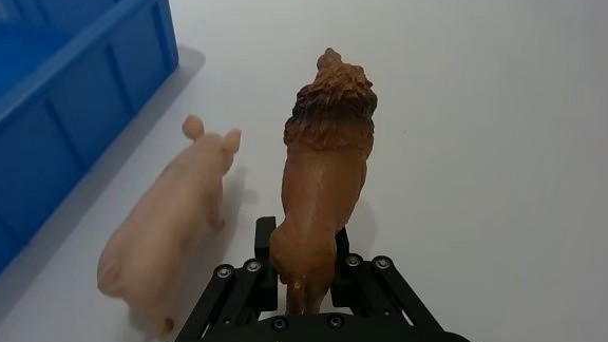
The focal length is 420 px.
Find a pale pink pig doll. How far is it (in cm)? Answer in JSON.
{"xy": [168, 227], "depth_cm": 15.6}
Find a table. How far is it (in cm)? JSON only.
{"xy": [500, 80], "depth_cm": 29.5}
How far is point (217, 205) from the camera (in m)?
0.188
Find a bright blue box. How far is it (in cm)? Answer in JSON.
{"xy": [58, 111], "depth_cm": 19.5}
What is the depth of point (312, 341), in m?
0.103
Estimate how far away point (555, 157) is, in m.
0.246
